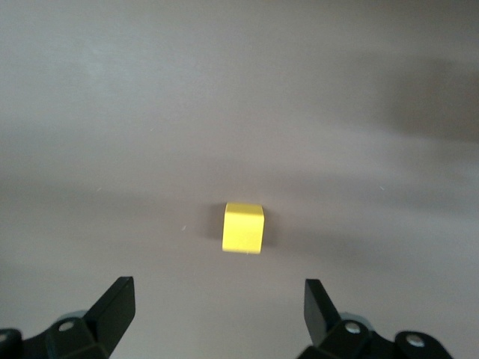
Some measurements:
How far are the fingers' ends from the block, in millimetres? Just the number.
204
